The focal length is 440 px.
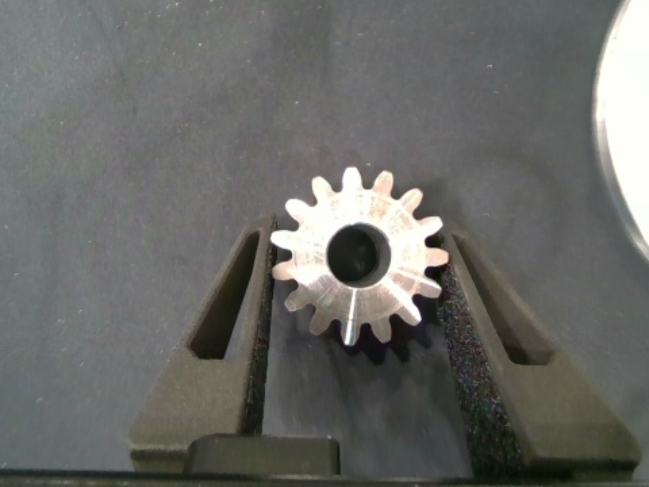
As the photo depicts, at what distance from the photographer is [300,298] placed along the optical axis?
11.0 centimetres

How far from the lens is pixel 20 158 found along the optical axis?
13.5 cm

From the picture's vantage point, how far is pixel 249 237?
0.111m

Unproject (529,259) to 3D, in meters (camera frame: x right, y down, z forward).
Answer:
(0.062, 0.005, 0.134)

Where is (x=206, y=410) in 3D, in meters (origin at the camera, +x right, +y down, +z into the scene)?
(-0.018, 0.026, 0.067)

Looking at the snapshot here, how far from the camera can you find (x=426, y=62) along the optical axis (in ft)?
0.431

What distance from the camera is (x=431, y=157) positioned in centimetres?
13.3

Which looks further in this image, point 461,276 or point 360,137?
point 360,137

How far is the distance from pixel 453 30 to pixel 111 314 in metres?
0.137

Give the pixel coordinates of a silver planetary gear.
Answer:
[358, 254]

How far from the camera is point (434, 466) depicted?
0.138 metres

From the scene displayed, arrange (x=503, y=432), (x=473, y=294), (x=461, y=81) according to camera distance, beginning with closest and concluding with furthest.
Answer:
(x=503, y=432) < (x=473, y=294) < (x=461, y=81)

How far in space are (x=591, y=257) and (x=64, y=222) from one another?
0.163m

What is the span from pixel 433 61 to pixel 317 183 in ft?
0.177

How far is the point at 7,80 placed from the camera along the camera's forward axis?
0.441 feet

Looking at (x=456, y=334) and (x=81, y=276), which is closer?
(x=456, y=334)

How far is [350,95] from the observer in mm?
132

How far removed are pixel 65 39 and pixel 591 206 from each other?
16.9 cm
